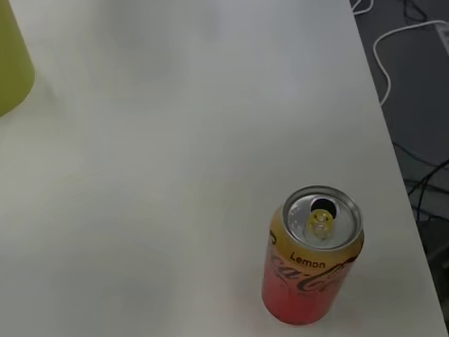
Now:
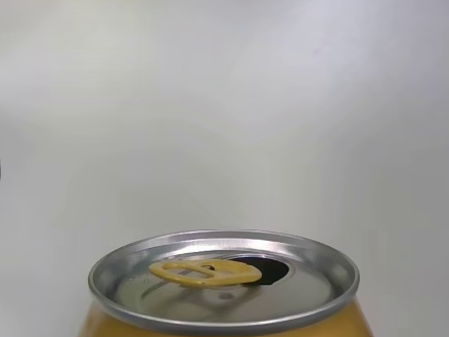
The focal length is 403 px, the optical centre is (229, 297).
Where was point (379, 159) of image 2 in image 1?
[283, 178]
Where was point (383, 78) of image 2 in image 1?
[268, 113]
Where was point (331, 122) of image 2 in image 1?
[234, 162]
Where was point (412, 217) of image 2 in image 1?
hidden
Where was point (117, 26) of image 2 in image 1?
[43, 149]
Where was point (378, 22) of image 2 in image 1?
[253, 71]
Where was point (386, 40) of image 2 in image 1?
[262, 83]
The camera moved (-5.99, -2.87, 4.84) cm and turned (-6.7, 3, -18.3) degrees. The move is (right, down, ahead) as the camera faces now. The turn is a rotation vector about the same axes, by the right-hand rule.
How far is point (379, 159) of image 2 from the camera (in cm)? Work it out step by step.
Same point in image 1: (283, 178)
Lens distortion: small
Corrected for the turn = (283, 178) rotated by (6.7, -3, 18.3) degrees = (307, 148)
Disparity in x = 307 − 379 = -72 px
Pixels from centre = 307 − 229 = 78 px
Depth = (focal length × move right − pixels from centre × move ahead) ÷ disparity = (403 × (-5.99) − 78 × 4.84) ÷ (-72) = (-2413.97 − 377.52) ÷ (-72) = -2791.49 ÷ (-72) = 38.8 cm
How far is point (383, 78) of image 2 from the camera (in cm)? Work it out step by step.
Same point in image 1: (268, 113)
Lens distortion: small
Corrected for the turn = (268, 113) rotated by (6.7, -3, 18.3) degrees = (315, 75)
Disparity in x = 315 − 383 = -68 px
Pixels from centre = 315 − 229 = 86 px
Depth = (focal length × move right − pixels from centre × move ahead) ÷ disparity = (403 × (-5.99) − 86 × 4.84) ÷ (-68) = (-2413.97 − 416.24) ÷ (-68) = -2830.21 ÷ (-68) = 41.6 cm
